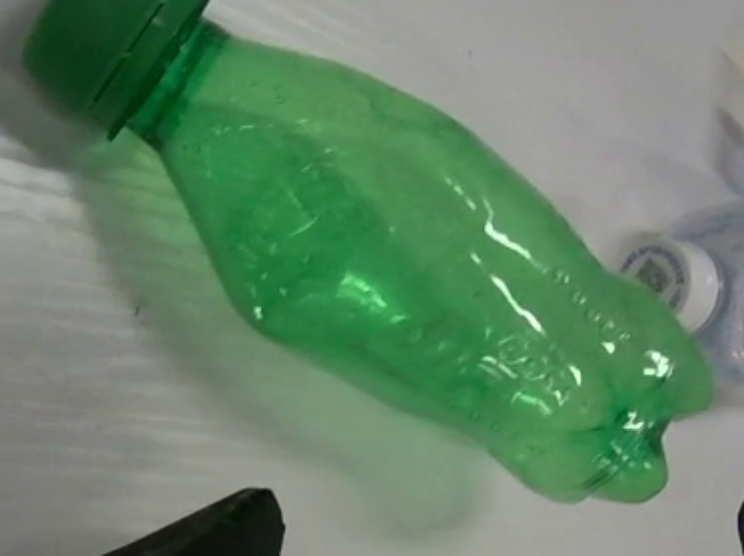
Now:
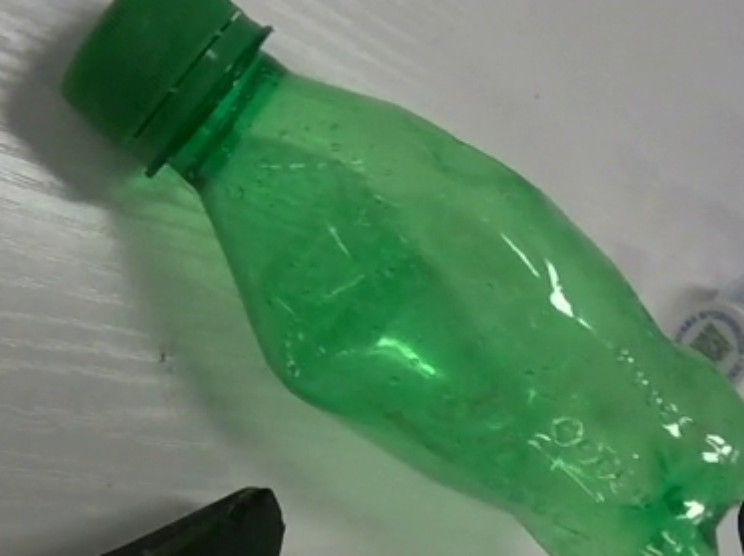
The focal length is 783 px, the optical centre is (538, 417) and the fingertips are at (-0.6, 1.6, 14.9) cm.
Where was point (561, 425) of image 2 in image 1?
[507, 345]
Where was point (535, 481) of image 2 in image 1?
[490, 401]
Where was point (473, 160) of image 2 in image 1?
[407, 106]
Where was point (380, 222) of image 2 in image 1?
[327, 173]
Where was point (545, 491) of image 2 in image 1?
[500, 410]
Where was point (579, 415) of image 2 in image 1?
[523, 334]
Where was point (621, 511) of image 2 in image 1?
[570, 423]
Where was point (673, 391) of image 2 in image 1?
[610, 310]
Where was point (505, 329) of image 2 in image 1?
[449, 260]
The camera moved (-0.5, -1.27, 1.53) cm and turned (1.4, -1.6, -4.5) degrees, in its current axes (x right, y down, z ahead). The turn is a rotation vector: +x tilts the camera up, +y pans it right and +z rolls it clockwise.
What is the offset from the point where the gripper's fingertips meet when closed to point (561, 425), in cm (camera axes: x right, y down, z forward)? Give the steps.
Match in image 1: (507, 345)
Lens distortion: small
With the camera's turn undone = (507, 345) rotated by (-1.4, 1.6, 4.5) degrees = (534, 363)
Parallax in y = 363 - 425 = -62 px
Pixels from centre = 363 - 417 = -54 px
Depth = (focal length · move down - pixels from centre · move ahead) / parallax = (783 · (-1.27) - (-54) · 1.53) / (-62) = (-994.41 - (-82.62)) / (-62) = -911.79 / (-62) = 14.7 cm
Right of the camera = (x - centre x) · depth / focal length = (561 - 538) · 14.7 / 783 = 0.4 cm
Down from the camera = (y - centre y) · depth / focal length = (425 - 417) · 14.7 / 783 = 0.2 cm
Offset = (right, down, depth) - fingertips = (0.4, 0.2, 14.7) - (-0.6, 1.6, 14.9) = (1.0, -1.4, -0.2) cm
Between the fingers? maybe
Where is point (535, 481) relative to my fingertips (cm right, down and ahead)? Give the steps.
Match in image 1: (490, 401)
Lens distortion: small
With the camera's turn undone = (490, 401) rotated by (-1.4, 1.6, 4.5) degrees = (513, 417)
Parallax in y = 417 - 481 = -64 px
Pixels from centre = 417 - 417 = 0 px
Depth = (focal length · move down - pixels from centre · move ahead) / parallax = (783 · (-1.27) - 0 · 1.53) / (-64) = (-994.41 - 0) / (-64) = -994.41 / (-64) = 15.5 cm
Right of the camera = (x - centre x) · depth / focal length = (535 - 538) · 15.5 / 783 = -0.1 cm
Down from the camera = (y - centre y) · depth / focal length = (481 - 417) · 15.5 / 783 = 1.3 cm
Offset = (right, down, depth) - fingertips = (-0.1, 1.3, 15.5) - (-0.6, 1.6, 14.9) = (0.5, -0.3, 0.6) cm
Between the fingers? maybe
